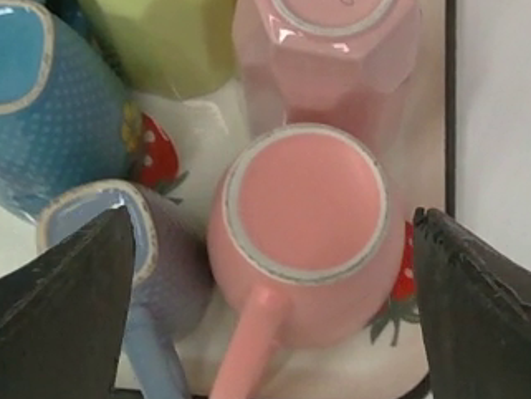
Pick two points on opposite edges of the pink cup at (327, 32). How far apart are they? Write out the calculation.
Physical size ~ 7.2 cm
Opposite edges: (234, 19), (417, 46)
Size in pixels = sqrt((417 - 234)**2 + (46 - 19)**2) = 185 px
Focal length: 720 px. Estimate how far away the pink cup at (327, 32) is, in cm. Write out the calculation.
Depth = focal length * physical size / size in pixels = 720 * 7.2 / 185 = 28.0 cm
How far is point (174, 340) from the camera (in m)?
0.31
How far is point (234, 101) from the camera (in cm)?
36.8
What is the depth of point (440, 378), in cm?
12.2
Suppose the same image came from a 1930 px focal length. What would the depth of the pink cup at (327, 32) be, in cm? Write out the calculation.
Depth = focal length * physical size / size in pixels = 1930 * 7.2 / 185 = 75.1 cm
